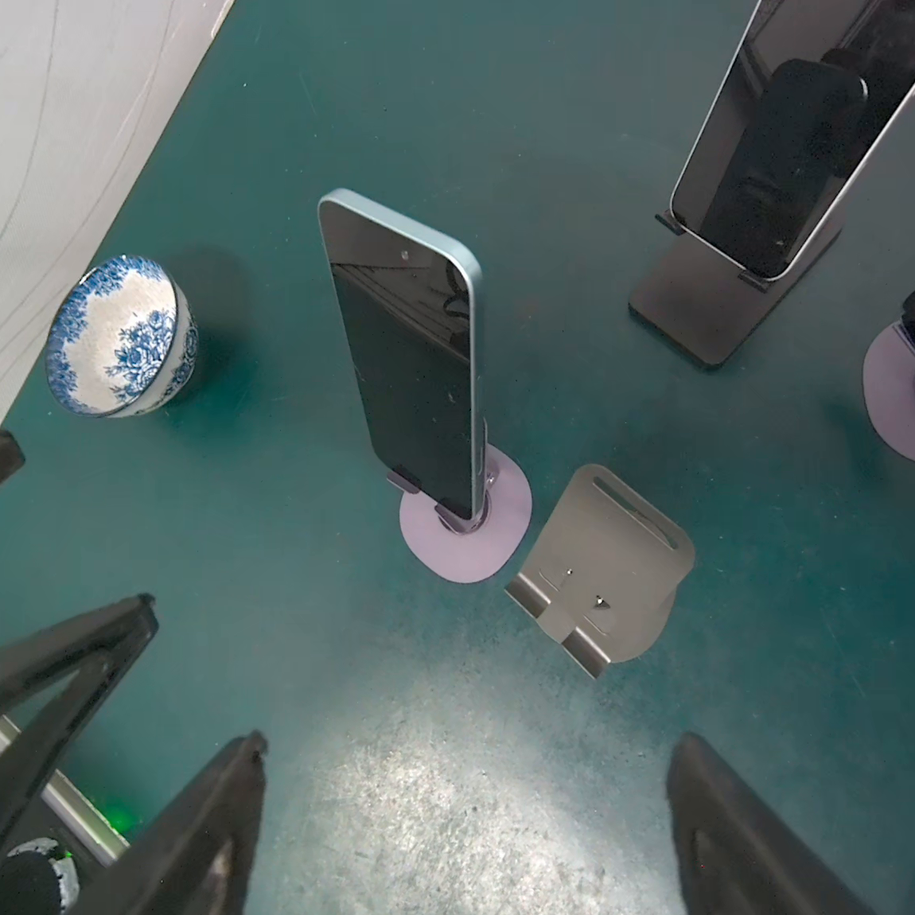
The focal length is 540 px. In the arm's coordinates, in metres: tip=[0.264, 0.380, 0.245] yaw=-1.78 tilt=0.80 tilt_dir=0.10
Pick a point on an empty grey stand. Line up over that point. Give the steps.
Empty grey stand: pixel (607, 562)
Spot straight below the gripper: (580, 673)
Gap right in the image ~ 0.023 m
Gap up in the image ~ 0.048 m
Image right, in the arm's axes = (cos(yaw), sin(yaw)) = (cos(-1.78), sin(-1.78)) = (-0.208, -0.978)
Image up, in the arm's axes = (-sin(yaw), cos(yaw)) = (0.978, -0.208)
Move = gap right * image right + gap up * image up = 0.023 * (-0.208, -0.978) + 0.048 * (0.978, -0.208) = (0.042, -0.032) m
Target = tip + move = (0.264, 0.380) + (0.042, -0.032) = (0.306, 0.348) m
Length of the move = sqrt(0.042**2 + (-0.032)**2) = 0.053 m
Lined up already (within 0.02 m)? 0.053 >= 0.02, so no
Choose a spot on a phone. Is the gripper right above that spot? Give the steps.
Phone: pixel (410, 355)
Spot straight below the gripper: (580, 673)
Gap right in the image ~ -0.044 m
Gap up in the image ~ 0.120 m
Image right, in the arm's axes = (cos(yaw), sin(yaw)) = (cos(-1.78), sin(-1.78)) = (-0.208, -0.978)
Image up, in the arm's axes = (-sin(yaw), cos(yaw)) = (0.978, -0.208)
Move = gap right * image right + gap up * image up = -0.044 * (-0.208, -0.978) + 0.120 * (0.978, -0.208) = (0.127, 0.018) m
Target = tip + move = (0.264, 0.380) + (0.127, 0.018) = (0.391, 0.398) m
Length of the move = sqrt(0.127**2 + 0.018**2) = 0.128 m
Lined up (within 0.02 m)? 0.128 >= 0.02, so no
